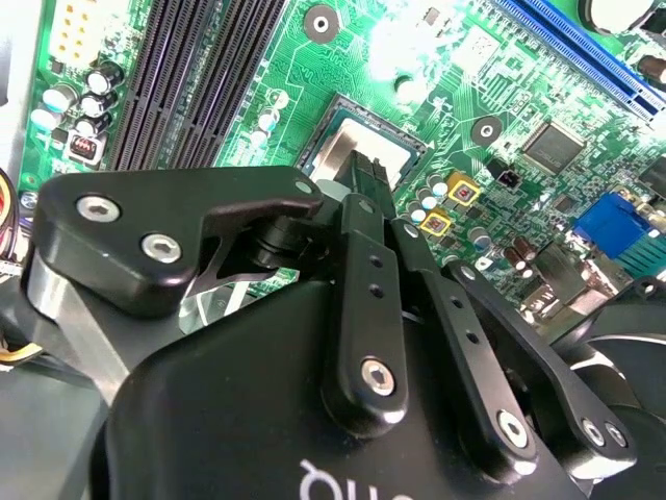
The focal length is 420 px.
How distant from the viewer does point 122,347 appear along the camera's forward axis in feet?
0.222

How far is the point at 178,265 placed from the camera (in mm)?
72

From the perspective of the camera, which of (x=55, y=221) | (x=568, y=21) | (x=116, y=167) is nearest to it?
(x=55, y=221)

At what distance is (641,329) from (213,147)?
16.8cm

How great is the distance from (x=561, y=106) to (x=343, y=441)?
155 mm

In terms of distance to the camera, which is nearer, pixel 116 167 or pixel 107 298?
pixel 107 298

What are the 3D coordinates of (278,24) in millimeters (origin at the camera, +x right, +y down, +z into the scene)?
(-18, -75, 137)

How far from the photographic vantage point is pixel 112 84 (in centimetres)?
13.9

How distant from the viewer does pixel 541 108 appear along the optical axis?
0.520 feet

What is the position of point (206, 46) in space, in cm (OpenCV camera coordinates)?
(-4.2, -6.9, 14.0)

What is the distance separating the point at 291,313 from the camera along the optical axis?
79 mm

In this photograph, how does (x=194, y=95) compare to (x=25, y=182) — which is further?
(x=25, y=182)

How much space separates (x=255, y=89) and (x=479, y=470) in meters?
0.137

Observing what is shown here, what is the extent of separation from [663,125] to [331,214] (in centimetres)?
14.5

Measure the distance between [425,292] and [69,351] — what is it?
7.9 centimetres

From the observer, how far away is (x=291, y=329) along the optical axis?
0.076m

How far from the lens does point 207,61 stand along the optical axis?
139 mm

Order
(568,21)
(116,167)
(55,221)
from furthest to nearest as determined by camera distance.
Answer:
(116,167), (568,21), (55,221)

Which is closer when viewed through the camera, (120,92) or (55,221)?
(55,221)

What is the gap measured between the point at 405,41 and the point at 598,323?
12.6 cm

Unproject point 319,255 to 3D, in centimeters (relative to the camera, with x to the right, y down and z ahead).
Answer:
(-0.3, 0.2, 11.8)

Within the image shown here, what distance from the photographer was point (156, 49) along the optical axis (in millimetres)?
136

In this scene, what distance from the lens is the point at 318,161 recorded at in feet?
0.537
